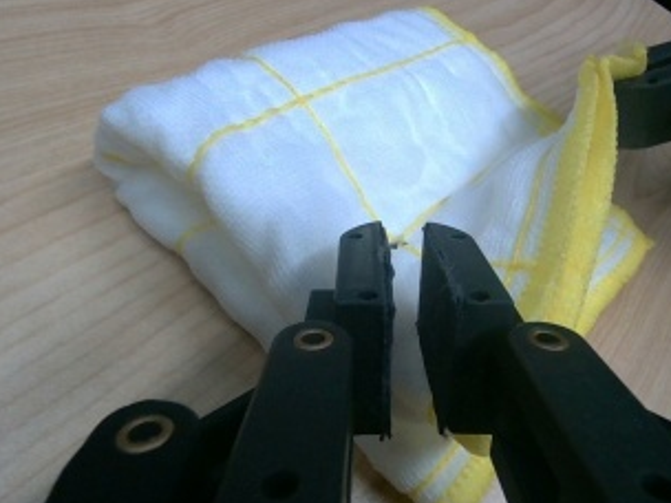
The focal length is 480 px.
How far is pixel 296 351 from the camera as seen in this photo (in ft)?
0.217

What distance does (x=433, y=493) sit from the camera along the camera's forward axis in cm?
9.2

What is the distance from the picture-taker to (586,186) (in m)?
0.106

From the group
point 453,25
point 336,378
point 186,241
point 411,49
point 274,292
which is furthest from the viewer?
point 453,25

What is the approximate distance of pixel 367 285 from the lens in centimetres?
7.7

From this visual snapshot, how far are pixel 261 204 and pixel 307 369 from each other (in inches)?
2.23

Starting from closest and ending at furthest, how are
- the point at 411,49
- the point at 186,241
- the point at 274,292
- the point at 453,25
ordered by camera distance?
the point at 274,292, the point at 186,241, the point at 411,49, the point at 453,25

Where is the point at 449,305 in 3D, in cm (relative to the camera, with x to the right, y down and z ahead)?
(1.8, 0.9, 7.6)

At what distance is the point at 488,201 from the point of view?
128mm

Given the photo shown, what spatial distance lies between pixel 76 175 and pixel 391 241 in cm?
9.2

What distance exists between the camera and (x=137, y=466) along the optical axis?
0.172ft

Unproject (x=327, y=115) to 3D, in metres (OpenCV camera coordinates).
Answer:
(-0.002, -0.037, 0.131)

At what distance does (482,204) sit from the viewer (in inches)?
5.11

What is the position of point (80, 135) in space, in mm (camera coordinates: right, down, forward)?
(-77, -35, 147)

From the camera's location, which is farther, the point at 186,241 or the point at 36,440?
the point at 186,241

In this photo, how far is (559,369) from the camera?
0.060 m

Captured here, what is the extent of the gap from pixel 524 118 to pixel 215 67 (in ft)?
0.364

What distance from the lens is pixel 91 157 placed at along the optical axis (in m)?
0.144

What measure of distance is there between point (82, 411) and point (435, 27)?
163 mm

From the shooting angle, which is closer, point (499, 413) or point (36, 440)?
point (499, 413)

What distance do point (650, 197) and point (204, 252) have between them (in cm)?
19.6

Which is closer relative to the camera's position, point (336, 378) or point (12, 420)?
point (336, 378)
